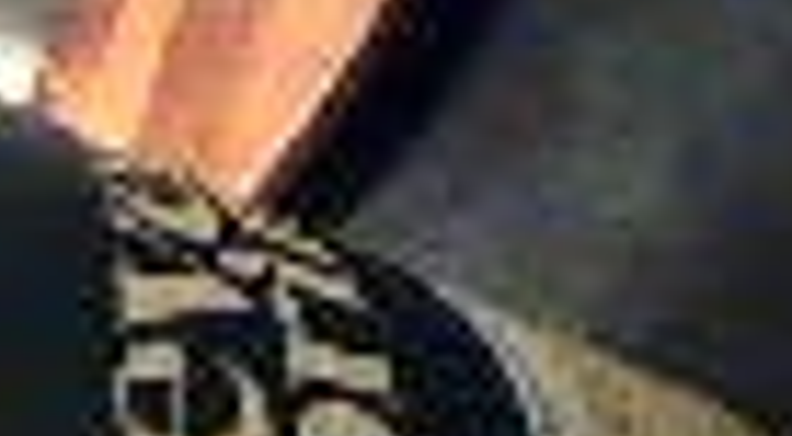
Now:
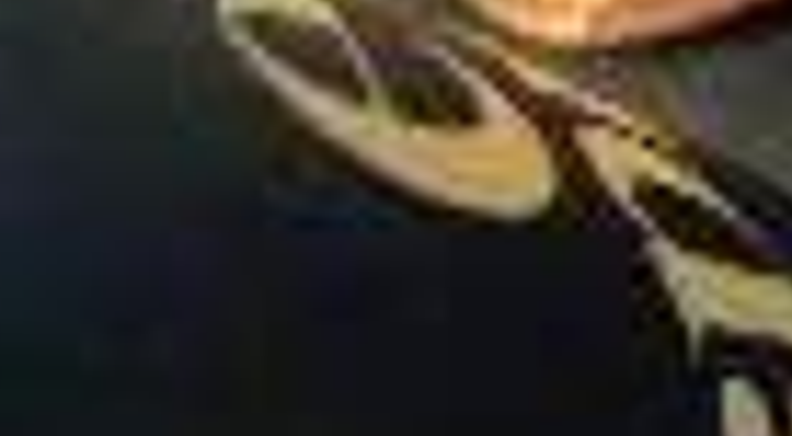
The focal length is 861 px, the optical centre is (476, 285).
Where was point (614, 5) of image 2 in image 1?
hidden
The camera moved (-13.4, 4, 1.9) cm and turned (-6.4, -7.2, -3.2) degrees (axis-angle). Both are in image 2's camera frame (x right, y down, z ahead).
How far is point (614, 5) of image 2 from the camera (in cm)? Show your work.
Match in image 1: hidden, so can't triangulate
Depth by eye ≈ 27.5 cm
